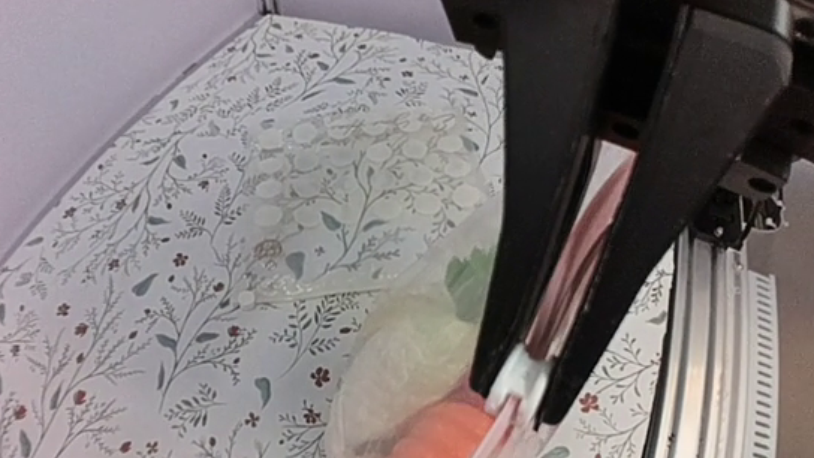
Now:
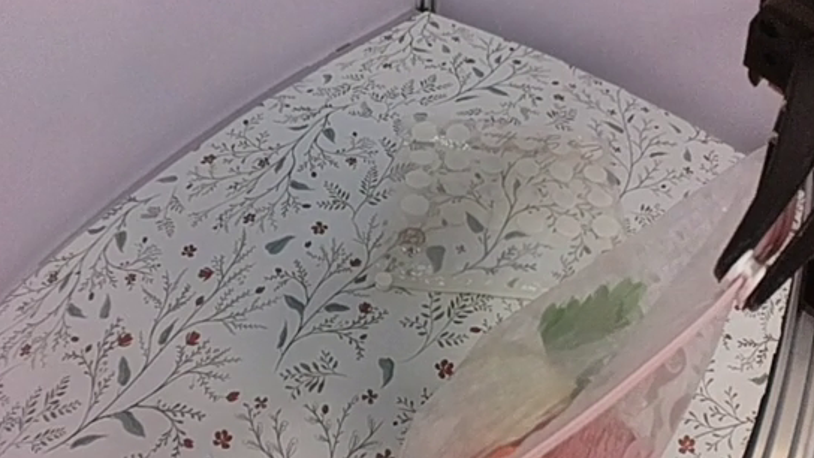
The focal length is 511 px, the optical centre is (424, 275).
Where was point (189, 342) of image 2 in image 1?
[77, 401]
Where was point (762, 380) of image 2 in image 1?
[661, 319]
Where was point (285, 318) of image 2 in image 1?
[160, 358]
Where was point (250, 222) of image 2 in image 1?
[115, 268]
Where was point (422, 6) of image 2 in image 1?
[265, 10]
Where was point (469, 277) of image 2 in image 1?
[331, 278]
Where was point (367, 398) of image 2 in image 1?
[250, 422]
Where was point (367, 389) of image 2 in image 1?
[248, 413]
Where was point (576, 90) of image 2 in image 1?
[425, 62]
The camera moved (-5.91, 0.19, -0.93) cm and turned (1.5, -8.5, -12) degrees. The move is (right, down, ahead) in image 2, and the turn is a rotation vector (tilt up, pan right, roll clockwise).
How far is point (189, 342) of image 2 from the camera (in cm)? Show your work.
Same point in image 1: (77, 401)
Lens distortion: too large to triangulate
Estimated depth ≈ 43.7 cm
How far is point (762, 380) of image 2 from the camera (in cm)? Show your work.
Same point in image 1: (661, 319)
Lens distortion: too large to triangulate
Estimated depth ≈ 42.8 cm
